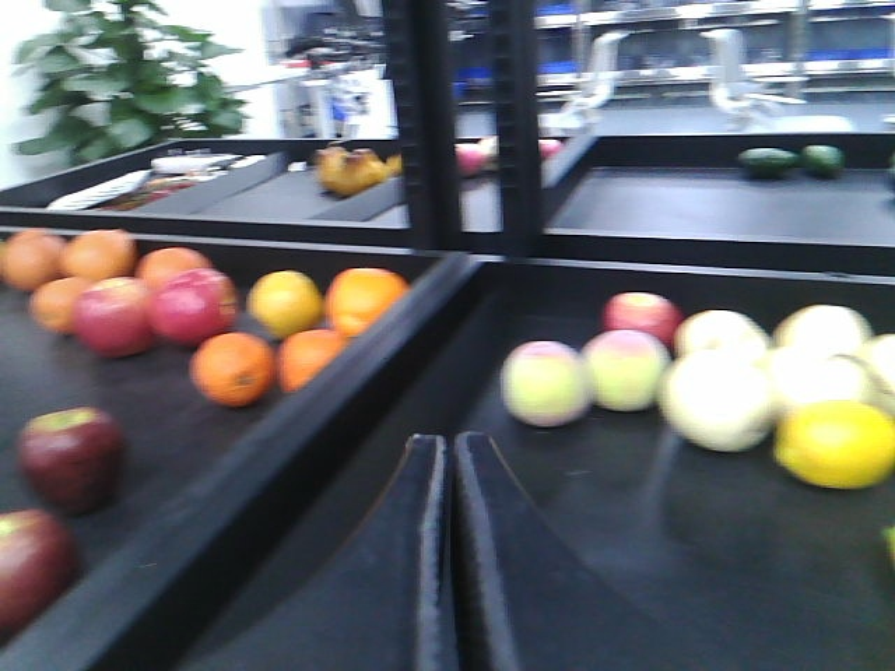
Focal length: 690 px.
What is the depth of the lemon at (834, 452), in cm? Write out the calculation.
Actual size ≈ 6.5 cm
Opposite edges: (834, 400), (834, 487)
Size in pixels = 487 - 400 = 87 px
Distance = focal length * actual size / size in pixels = 690 * 6.5 / 87 = 51.6 cm
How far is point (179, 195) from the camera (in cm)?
147.8
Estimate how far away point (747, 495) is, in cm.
53.6
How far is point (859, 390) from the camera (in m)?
0.57
